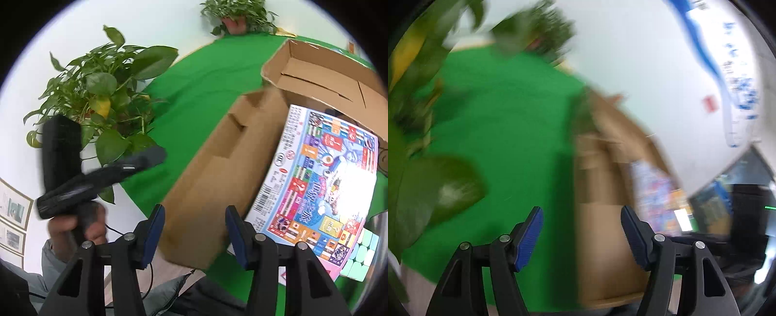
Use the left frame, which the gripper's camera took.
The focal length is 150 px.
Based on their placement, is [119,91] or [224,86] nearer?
[119,91]

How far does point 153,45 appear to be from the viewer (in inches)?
19.48

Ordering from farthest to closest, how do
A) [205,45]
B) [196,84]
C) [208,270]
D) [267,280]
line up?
[205,45] > [196,84] > [208,270] > [267,280]

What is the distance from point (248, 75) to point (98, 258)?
0.447 meters

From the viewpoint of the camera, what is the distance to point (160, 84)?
1.609ft

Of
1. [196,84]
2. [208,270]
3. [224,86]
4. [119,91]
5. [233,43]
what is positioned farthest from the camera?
[233,43]

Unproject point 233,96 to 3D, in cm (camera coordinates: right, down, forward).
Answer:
(8.6, -15.4, 29.8)

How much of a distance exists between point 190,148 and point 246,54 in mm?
462

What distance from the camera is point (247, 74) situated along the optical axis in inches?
13.05

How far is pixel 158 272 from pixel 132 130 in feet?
3.487

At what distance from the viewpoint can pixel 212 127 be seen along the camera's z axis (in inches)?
10.70

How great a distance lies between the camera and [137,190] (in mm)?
262

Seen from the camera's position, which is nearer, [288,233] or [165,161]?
[288,233]

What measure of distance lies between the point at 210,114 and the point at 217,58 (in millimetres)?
366

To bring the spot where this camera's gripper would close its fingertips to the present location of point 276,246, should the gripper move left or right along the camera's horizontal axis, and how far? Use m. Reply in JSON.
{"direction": "right", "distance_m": 0.048}

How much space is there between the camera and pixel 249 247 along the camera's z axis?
7.3 centimetres

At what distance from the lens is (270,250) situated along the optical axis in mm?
65

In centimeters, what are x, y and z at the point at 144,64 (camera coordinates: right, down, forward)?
(-10.0, -20.0, 23.2)

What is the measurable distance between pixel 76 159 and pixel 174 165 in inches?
6.44

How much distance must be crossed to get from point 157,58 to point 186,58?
1.555 ft

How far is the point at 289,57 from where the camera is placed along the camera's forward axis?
0.264 m

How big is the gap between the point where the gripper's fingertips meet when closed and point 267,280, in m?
0.090

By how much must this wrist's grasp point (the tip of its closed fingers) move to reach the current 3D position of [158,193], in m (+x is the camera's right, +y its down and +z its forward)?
(-0.062, 0.009, 0.113)

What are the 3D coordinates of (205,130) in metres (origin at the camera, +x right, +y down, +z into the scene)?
(0.019, -0.067, 0.274)

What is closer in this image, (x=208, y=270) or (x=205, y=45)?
(x=208, y=270)

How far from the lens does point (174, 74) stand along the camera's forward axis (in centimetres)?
49.9

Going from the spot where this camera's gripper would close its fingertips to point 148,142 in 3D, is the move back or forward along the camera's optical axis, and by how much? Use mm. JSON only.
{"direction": "forward", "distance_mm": 117}
